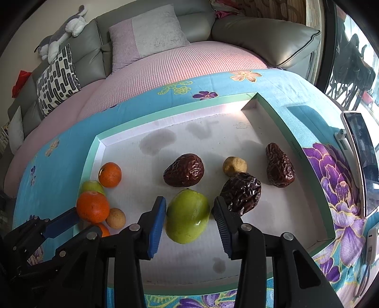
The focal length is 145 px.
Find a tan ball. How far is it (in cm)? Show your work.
Location: (234, 166)
Endpoints: (222, 169), (246, 161)
Span in the image = √((246 - 222)² + (169 - 161)²) = 25 px
Real span ≈ 2.7 cm
Depth = focal length · real span / span in the image = 145 · 2.7 / 25 = 15.7 cm
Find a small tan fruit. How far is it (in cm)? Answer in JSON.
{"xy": [115, 218], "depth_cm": 14.1}
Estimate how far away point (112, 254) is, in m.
0.064
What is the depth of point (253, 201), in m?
0.117
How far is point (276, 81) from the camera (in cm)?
25.9
